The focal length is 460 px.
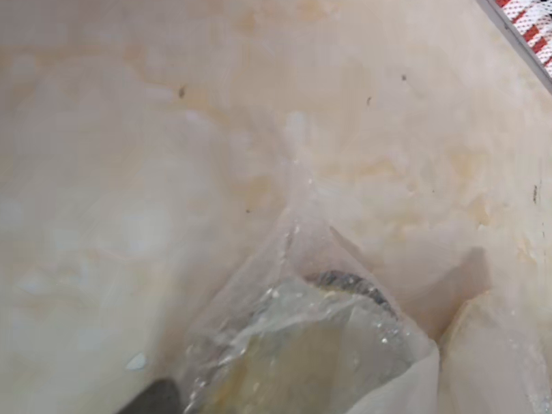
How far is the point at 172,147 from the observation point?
8.33 inches

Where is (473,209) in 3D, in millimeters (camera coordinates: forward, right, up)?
(378, 172, -3)

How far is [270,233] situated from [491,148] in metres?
0.278

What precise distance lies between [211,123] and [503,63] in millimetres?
367

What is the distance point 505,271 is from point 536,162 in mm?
158

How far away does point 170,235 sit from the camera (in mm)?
210

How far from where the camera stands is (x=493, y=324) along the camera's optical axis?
0.323 m

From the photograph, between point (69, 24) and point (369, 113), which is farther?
point (369, 113)

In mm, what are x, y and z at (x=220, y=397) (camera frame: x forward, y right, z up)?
(221, -20, -75)

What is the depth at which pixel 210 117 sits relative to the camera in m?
0.223

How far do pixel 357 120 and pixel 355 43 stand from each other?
48 mm

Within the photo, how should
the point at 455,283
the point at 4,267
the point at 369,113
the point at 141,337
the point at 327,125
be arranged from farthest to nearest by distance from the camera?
the point at 455,283
the point at 369,113
the point at 327,125
the point at 141,337
the point at 4,267

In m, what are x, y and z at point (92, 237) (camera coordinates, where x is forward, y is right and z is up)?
(0.192, -0.063, -0.008)

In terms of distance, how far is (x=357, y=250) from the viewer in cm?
28.0

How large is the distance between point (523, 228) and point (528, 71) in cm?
18.3

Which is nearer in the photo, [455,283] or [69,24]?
[69,24]

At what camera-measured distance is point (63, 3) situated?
18.7 centimetres

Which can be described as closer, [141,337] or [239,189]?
[141,337]

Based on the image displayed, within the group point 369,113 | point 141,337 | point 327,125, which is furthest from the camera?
point 369,113

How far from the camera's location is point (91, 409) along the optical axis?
7.54 inches

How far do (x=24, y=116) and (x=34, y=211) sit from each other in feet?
0.100

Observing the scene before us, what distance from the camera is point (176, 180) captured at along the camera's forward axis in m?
0.212

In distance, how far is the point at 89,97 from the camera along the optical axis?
19.2 centimetres
